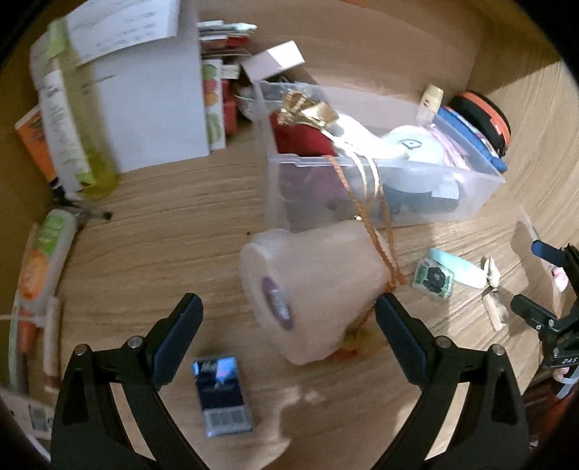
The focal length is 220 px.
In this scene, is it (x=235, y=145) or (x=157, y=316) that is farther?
(x=235, y=145)

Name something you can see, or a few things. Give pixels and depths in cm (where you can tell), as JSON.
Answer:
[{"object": "clear plastic bin", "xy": [481, 170]}, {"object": "pale paper roll", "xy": [311, 285]}, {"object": "small dark blue box", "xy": [222, 393], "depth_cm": 9.4}]

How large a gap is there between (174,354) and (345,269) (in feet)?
0.262

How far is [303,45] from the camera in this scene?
245 millimetres

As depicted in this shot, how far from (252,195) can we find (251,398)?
0.530 feet

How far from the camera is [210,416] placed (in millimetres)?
85

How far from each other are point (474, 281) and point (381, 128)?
0.229 metres

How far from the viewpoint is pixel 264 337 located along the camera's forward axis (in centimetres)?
12.5

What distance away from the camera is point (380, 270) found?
10.0cm

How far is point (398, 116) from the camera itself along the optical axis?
249mm

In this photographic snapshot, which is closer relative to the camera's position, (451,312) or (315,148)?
(315,148)

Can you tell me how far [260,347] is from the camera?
0.396ft

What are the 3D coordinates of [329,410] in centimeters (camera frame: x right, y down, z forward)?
(2.3, 10.4, 9.8)

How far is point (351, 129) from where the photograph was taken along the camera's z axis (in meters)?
0.135

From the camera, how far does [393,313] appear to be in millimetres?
88

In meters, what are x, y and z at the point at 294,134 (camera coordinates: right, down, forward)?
(0.003, -0.057, 0.117)

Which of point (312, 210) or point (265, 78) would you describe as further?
point (265, 78)

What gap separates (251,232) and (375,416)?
161 millimetres
